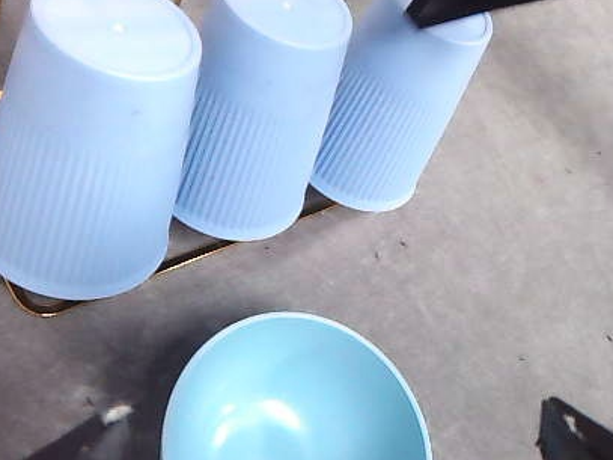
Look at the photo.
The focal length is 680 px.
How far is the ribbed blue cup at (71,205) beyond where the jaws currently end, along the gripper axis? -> Close to 5.5 inches.
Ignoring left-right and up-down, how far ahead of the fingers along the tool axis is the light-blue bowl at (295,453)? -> 6.8 inches in the pointing direction.
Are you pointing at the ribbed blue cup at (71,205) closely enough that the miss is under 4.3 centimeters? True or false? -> false
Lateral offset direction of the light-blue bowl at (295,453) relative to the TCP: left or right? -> From what I can see, left.
